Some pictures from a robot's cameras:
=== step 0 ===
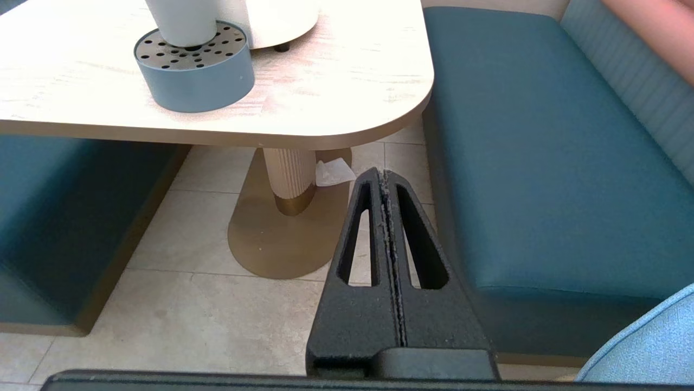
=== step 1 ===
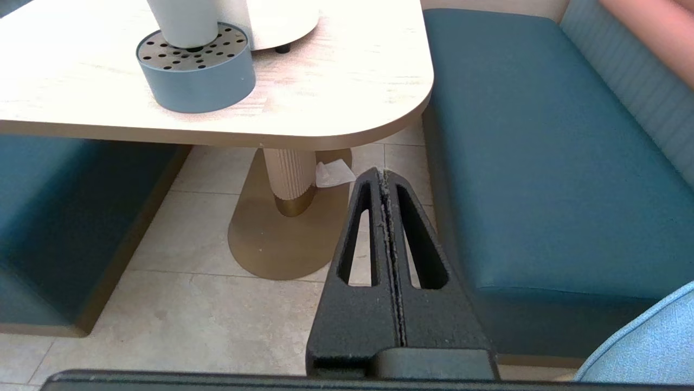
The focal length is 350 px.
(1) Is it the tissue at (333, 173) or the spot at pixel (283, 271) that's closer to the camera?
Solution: the spot at pixel (283, 271)
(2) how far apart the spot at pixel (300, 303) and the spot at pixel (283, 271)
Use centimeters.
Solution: roughly 11.7 centimetres
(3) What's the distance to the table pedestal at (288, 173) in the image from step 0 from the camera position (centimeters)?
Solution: roughly 106.5 centimetres
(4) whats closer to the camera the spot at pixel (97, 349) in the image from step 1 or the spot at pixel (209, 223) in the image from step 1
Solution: the spot at pixel (97, 349) in the image from step 1
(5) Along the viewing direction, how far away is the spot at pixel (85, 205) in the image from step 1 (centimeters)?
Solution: roughly 84.2 centimetres
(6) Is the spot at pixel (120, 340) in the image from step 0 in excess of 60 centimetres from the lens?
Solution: yep
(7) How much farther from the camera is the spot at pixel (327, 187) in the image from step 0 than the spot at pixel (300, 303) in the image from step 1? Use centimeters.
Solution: 27.7 centimetres
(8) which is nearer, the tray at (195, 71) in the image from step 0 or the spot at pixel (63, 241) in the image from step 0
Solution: the tray at (195, 71) in the image from step 0
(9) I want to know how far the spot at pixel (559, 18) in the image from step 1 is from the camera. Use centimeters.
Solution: roughly 130.5 centimetres
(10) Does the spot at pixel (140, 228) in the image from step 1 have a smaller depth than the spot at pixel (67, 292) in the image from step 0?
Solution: nope
